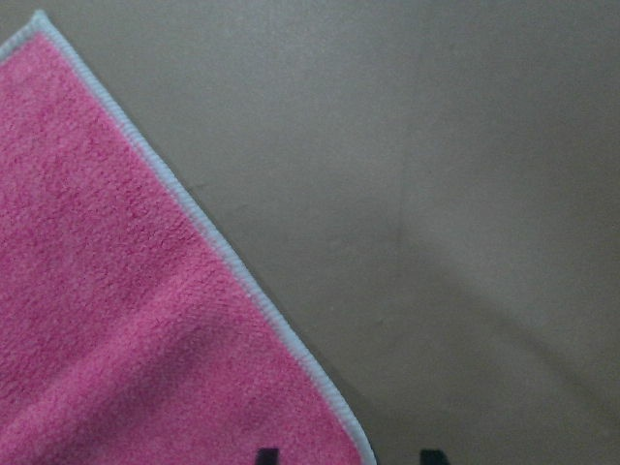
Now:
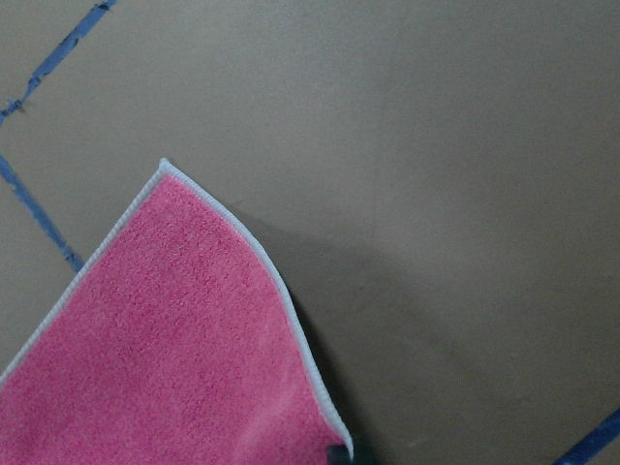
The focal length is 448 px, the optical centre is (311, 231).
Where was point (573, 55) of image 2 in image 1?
out of view
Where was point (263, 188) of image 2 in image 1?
[238, 166]
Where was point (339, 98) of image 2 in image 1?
[356, 38]
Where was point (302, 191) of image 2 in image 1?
[296, 173]
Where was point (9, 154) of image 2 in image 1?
out of view
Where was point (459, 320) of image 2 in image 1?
[528, 376]
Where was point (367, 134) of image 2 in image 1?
[397, 92]
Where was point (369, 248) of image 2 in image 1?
[394, 262]
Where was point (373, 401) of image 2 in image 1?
out of view
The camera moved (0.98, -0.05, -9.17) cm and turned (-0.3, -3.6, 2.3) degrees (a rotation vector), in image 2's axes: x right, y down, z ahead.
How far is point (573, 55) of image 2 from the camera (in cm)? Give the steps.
Same point in image 1: out of view, so can't triangulate
Depth by eye ≈ 25.5 cm
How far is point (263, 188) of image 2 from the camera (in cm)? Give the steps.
Same point in image 1: (238, 166)
Lens distortion: small
With the camera's turn undone = (238, 166) rotated by (0.3, 3.6, -2.3) degrees = (264, 167)
Parallax in y = 167 − 188 = -21 px
Pixels from centre = 167 − 231 = -64 px
Depth = (focal length × move down − pixels from centre × move ahead) ÷ parallax = (448 × (-0.05) − (-64) × (-9.17)) ÷ (-21) = (-22.4 − 586.88) ÷ (-21) = -609.28 ÷ (-21) = 29.0 cm
